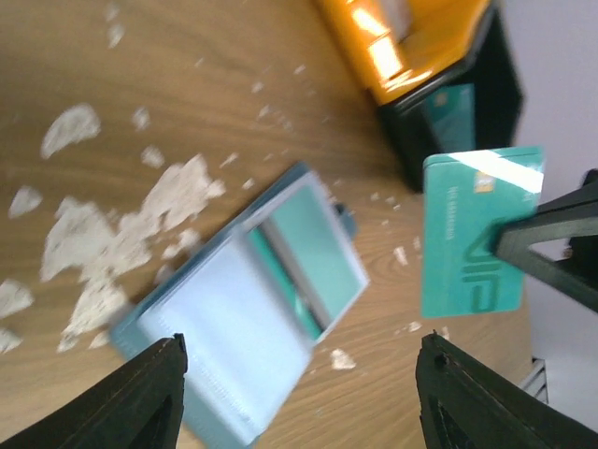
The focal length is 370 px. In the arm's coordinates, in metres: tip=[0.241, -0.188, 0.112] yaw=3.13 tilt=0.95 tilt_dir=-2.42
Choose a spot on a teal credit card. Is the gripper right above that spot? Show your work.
Teal credit card: pixel (478, 191)
Going straight down, the gripper lands at: (146, 328)
Gap right in the picture ~ 0.110 m
Gap up in the picture ~ 0.060 m
Picture right, in the arm's axes = (cos(yaw), sin(yaw)) = (cos(3.13), sin(3.13)) = (-1.000, 0.012)
Picture up, in the arm's axes = (-sin(yaw), cos(yaw)) = (-0.012, -1.000)
Move = gap right * picture right + gap up * picture up = 0.110 * (-1.000, 0.012) + 0.060 * (-0.012, -1.000) = (-0.111, -0.059) m
Target = tip + move = (0.241, -0.188) + (-0.111, -0.059) = (0.130, -0.247) m
Distance to move = sqrt((-0.111)**2 + (-0.059)**2) = 0.126 m
Lined up (within 0.02 m)? 0.126 >= 0.02, so no
